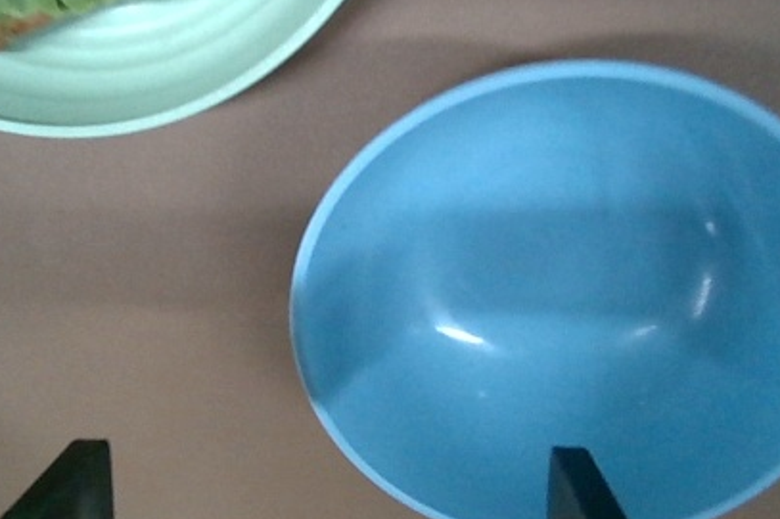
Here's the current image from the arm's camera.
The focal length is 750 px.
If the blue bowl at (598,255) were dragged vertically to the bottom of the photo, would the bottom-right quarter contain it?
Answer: yes
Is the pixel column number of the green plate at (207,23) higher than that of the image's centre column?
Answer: no
